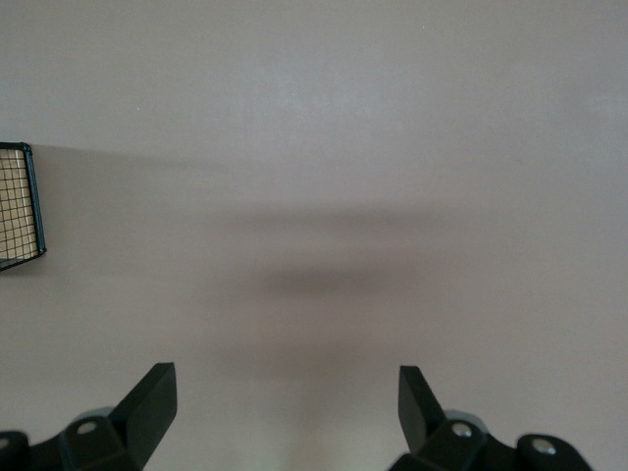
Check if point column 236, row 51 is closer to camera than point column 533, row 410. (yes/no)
yes

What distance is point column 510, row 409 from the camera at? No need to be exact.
~60cm

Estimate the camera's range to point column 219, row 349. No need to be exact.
~58cm

